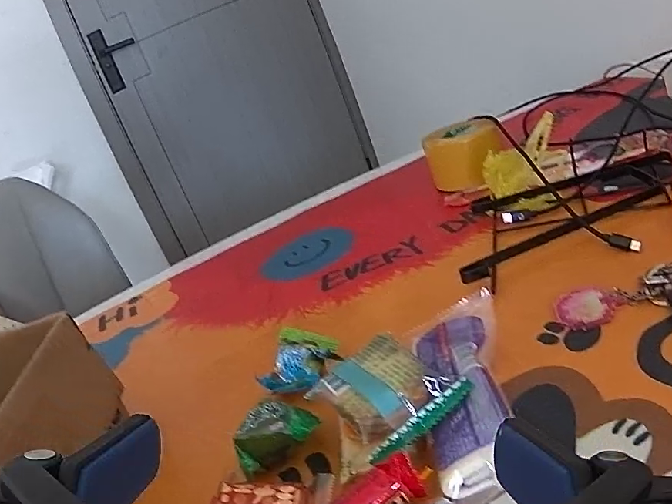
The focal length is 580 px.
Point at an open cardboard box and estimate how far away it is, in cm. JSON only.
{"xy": [15, 392], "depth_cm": 30.3}
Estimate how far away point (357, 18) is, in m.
1.674
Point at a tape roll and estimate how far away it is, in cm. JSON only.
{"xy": [453, 154], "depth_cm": 54.0}
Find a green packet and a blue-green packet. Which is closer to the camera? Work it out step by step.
Green packet: pixel (273, 431), depth: about 30.9 cm
Blue-green packet: pixel (297, 365), depth: about 36.9 cm
Depths: 30.9 < 36.9
Answer: green packet
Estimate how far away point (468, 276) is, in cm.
40.2
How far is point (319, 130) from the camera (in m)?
2.107
